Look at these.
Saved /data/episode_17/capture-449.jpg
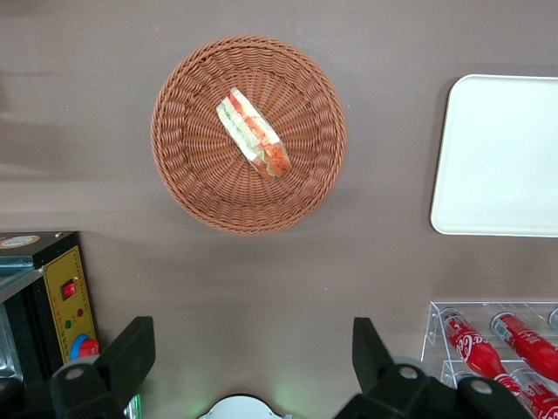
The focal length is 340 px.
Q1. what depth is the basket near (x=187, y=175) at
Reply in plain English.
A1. The z-distance from the camera to the basket near (x=187, y=175) is 54.9 centimetres.

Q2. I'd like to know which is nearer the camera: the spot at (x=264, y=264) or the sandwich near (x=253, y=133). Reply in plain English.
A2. Of the spot at (x=264, y=264) and the sandwich near (x=253, y=133), the shallower in depth is the sandwich near (x=253, y=133).

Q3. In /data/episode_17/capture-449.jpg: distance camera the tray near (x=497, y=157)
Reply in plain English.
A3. The estimated depth of the tray near (x=497, y=157) from the camera is 56.8 centimetres.

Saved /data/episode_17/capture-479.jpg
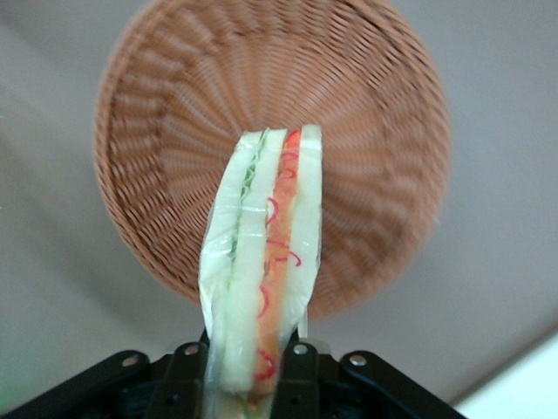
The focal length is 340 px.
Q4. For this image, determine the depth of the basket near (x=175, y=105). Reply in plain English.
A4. Along the camera's viewing axis, the basket near (x=175, y=105) is 31.3 centimetres out.

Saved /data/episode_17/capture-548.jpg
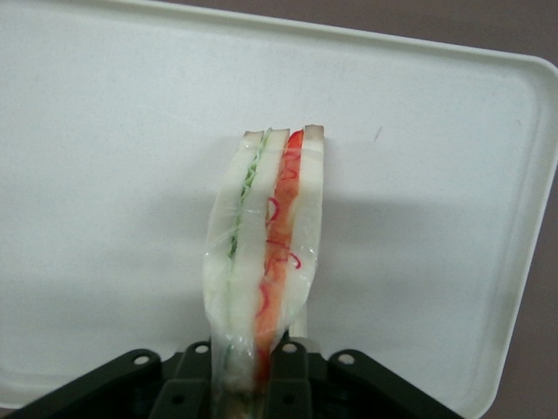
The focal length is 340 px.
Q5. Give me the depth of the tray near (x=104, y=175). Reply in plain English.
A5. The z-distance from the camera to the tray near (x=104, y=175) is 21.5 centimetres.

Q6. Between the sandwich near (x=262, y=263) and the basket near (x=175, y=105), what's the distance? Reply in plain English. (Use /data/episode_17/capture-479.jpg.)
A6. A string stretched from the sandwich near (x=262, y=263) to the basket near (x=175, y=105) would measure 22.8 centimetres.

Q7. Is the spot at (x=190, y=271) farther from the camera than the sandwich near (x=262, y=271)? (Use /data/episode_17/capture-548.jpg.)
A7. Yep

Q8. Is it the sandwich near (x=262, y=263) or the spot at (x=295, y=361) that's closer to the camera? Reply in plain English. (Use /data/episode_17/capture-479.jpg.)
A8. Of the sandwich near (x=262, y=263) and the spot at (x=295, y=361), the lower depth value goes to the spot at (x=295, y=361).

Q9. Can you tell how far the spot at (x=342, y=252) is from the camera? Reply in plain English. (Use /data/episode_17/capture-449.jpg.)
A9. In camera coordinates, the spot at (x=342, y=252) has a depth of 61.5 centimetres.

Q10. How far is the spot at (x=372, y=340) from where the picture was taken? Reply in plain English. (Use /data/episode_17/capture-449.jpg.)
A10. Along the camera's viewing axis, the spot at (x=372, y=340) is 12.4 centimetres out.

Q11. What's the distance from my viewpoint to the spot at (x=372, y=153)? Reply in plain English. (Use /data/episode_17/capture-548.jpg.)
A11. The image puts the spot at (x=372, y=153) at a depth of 22.1 centimetres.

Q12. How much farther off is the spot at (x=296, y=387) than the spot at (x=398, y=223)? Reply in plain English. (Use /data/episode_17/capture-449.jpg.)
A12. How much farther the spot at (x=296, y=387) is than the spot at (x=398, y=223) from the camera: 9.2 centimetres.

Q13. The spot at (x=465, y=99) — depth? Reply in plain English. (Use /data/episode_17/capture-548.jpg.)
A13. The camera's distance to the spot at (x=465, y=99) comes out to 21.8 centimetres.

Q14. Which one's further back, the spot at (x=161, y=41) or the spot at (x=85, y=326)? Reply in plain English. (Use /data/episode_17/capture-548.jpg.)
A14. Looking at the spot at (x=161, y=41) and the spot at (x=85, y=326), the one further back is the spot at (x=85, y=326).

